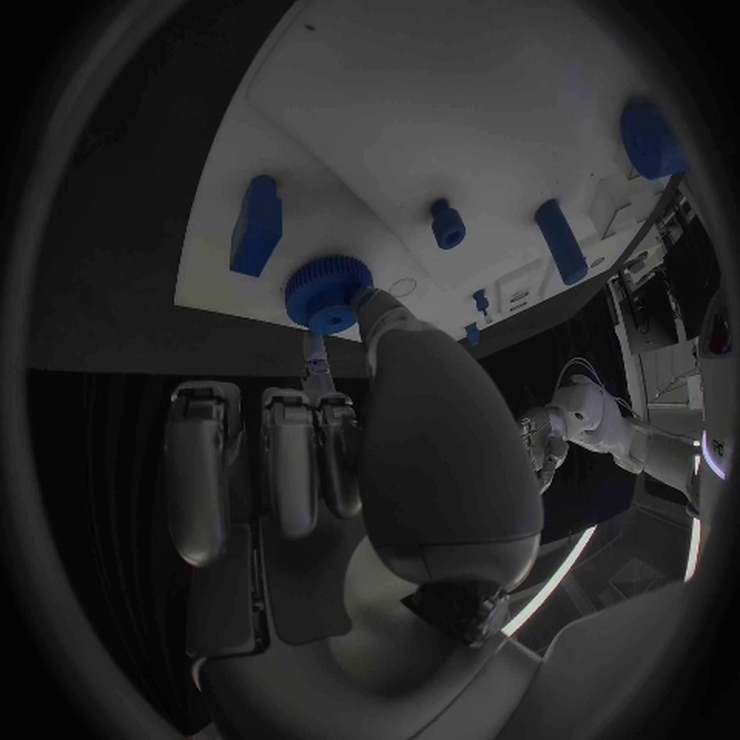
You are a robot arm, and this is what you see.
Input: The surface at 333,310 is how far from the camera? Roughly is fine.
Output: 12cm
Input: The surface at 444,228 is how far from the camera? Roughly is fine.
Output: 7cm
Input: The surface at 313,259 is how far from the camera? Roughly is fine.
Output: 11cm
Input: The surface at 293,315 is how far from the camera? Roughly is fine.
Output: 13cm
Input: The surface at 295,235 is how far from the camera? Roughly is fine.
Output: 9cm
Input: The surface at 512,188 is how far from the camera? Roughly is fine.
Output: 7cm
